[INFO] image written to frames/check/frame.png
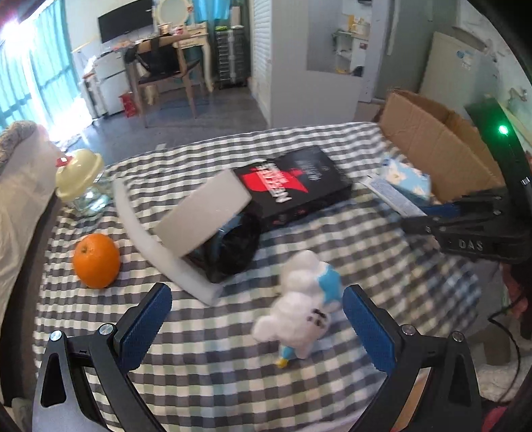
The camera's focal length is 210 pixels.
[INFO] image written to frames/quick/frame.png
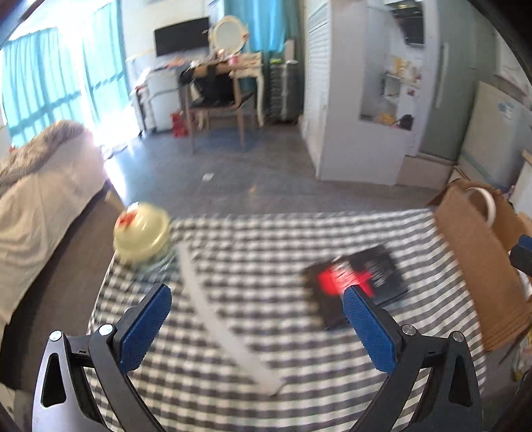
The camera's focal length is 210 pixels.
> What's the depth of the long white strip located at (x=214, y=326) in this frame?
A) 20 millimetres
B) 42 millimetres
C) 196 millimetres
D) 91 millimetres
C
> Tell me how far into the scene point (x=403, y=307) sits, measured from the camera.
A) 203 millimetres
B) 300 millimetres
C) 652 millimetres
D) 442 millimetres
A
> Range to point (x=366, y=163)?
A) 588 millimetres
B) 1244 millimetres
B
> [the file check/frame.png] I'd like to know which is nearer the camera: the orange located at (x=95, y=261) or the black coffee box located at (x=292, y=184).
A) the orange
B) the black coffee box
A
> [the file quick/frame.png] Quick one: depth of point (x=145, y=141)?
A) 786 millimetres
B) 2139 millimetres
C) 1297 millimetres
B
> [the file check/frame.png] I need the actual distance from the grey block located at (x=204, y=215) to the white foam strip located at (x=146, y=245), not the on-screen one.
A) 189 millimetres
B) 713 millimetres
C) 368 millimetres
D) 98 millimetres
D
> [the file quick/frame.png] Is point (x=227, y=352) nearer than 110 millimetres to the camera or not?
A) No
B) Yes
A
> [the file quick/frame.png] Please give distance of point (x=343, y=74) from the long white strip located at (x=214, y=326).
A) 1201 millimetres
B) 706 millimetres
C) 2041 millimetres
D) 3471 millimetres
A
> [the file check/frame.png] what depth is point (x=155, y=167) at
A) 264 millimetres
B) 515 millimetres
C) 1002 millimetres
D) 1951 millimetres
A
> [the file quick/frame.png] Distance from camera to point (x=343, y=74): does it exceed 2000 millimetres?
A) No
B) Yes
A
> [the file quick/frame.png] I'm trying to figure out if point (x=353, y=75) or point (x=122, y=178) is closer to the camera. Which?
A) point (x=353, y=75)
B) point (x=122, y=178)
A
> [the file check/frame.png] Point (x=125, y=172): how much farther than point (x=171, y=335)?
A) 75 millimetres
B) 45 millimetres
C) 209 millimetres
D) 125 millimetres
D
